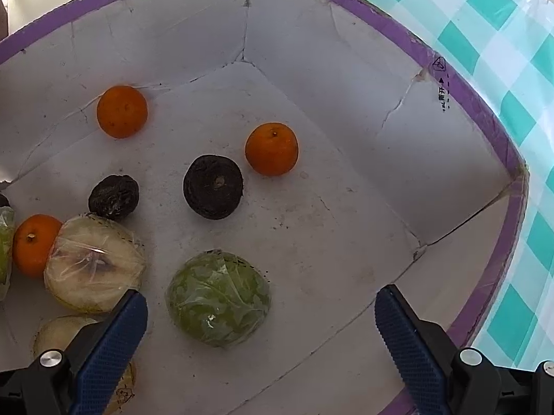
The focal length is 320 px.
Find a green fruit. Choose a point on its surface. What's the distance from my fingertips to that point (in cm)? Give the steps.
Where the fingertips would meet: pixel (265, 296), depth ~ 12.9 cm
Green fruit: pixel (218, 296), depth ~ 16.5 cm
Forward = object depth - fingertip depth = 16.5 - 12.9 = 3.6 cm
Right of the fingertips ~ -2.5 cm
Down from the fingertips ~ 1.0 cm
Total distance = sqrt(forward**2 + right**2 + down**2) = sqrt(3.6**2 + (-2.5)**2 + 1.0**2) = 4.5 cm
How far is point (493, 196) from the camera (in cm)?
14.7
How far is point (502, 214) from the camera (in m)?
0.125
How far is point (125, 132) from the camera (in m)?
0.228
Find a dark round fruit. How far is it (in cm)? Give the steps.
Position in the image: (212, 186)
Opposite edges: (202, 216), (224, 157)
Size in pixels = sqrt((224 - 202)**2 + (216 - 157)**2) = 63 px
True size ~ 4.2 cm
Distance from the camera = focal length * true size / size in pixels = 320 * 4.2 / 63 = 21.3 cm
